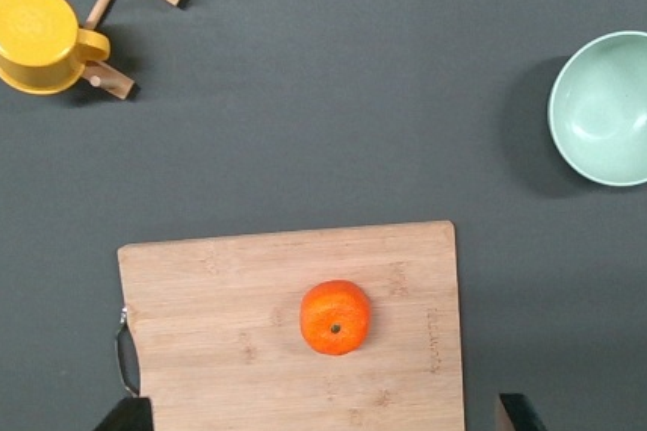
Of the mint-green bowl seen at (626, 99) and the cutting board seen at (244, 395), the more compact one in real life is the mint-green bowl.
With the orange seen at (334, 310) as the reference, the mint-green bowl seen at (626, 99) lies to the right in the picture.
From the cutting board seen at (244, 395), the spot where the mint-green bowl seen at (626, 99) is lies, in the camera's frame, 370mm right, 294mm up and 47mm back.
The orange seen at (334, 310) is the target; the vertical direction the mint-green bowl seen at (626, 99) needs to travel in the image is down.
